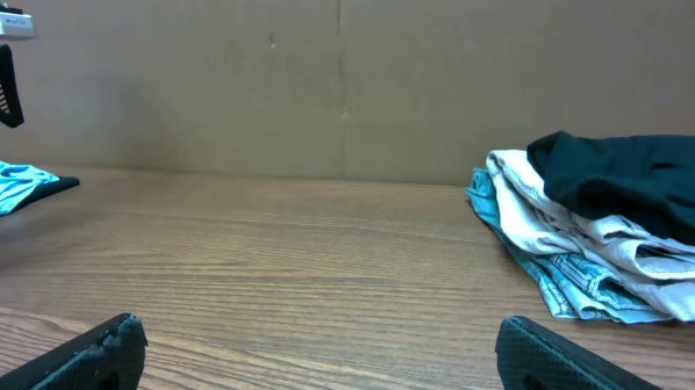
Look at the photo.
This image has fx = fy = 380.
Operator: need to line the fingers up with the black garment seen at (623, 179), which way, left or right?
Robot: That's right.
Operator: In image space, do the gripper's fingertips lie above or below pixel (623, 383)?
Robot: The gripper's fingertips appear above pixel (623, 383) in the image.
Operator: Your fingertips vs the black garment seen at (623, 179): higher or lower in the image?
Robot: The fingertips are lower in the image.
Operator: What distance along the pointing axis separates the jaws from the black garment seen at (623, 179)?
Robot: Roughly 21.2 centimeters.
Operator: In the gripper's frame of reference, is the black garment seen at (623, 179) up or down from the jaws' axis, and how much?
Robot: The gripper should go 4.2 centimeters down.
